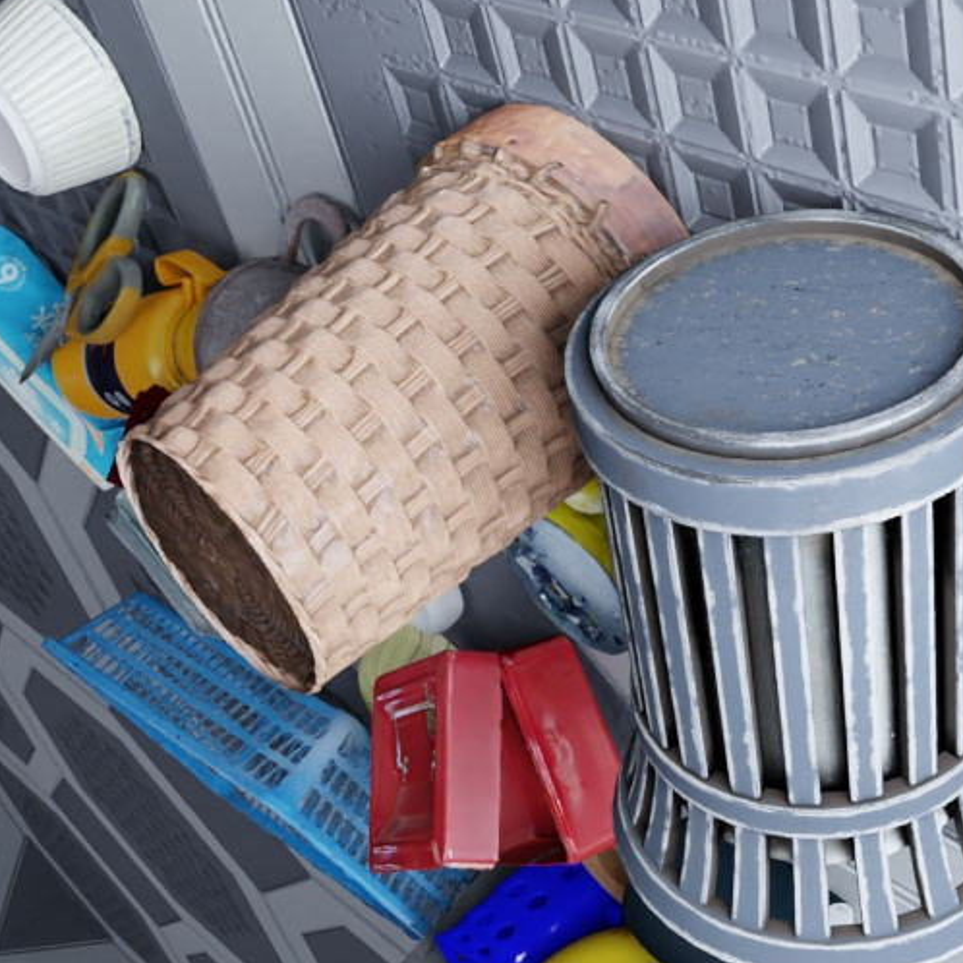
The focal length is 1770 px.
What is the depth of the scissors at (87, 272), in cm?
110.1
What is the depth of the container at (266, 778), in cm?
137.7
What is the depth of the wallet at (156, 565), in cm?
132.1
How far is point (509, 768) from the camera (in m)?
0.970
